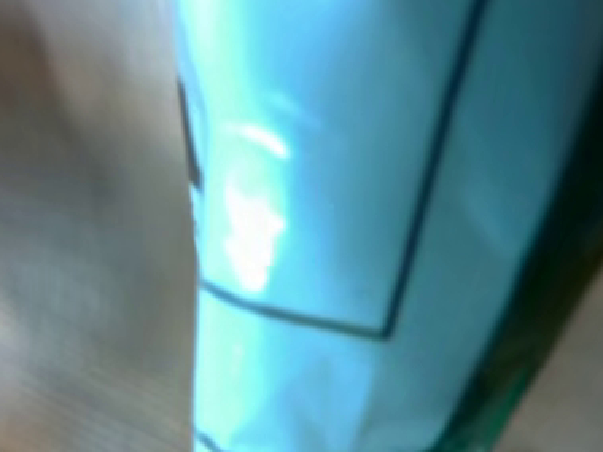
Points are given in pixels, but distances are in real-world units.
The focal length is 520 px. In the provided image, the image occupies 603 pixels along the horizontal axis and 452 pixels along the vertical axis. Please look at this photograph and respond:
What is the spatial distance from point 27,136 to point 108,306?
0.101 meters

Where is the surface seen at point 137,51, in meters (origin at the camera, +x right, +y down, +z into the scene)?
(-0.079, -0.084, 0.255)

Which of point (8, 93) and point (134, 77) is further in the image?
point (8, 93)

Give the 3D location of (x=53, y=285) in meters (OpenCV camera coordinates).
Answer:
(-0.140, 0.034, 0.293)

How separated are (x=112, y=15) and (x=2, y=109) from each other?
0.276 feet

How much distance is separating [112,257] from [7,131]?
90 mm

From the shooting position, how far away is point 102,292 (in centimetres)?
28.3

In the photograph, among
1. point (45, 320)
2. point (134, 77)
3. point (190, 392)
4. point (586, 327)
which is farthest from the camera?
point (45, 320)

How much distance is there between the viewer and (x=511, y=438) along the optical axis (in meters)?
0.230

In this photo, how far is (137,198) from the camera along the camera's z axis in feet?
0.876

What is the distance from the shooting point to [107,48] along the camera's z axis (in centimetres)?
25.9

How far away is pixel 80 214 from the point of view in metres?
0.279

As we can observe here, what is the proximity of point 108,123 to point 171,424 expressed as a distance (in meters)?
0.165

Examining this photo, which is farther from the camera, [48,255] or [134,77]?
[48,255]

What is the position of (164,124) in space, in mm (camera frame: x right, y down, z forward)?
(-67, -49, 256)

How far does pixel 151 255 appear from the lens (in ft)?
0.886

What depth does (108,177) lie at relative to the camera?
27.0 cm

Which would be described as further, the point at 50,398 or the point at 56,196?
the point at 50,398

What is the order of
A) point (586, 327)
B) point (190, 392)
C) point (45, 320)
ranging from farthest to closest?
point (45, 320) > point (190, 392) > point (586, 327)

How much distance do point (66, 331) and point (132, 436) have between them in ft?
0.234

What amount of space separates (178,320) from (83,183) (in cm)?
8.8

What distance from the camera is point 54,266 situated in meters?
0.290

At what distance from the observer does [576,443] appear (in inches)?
8.73
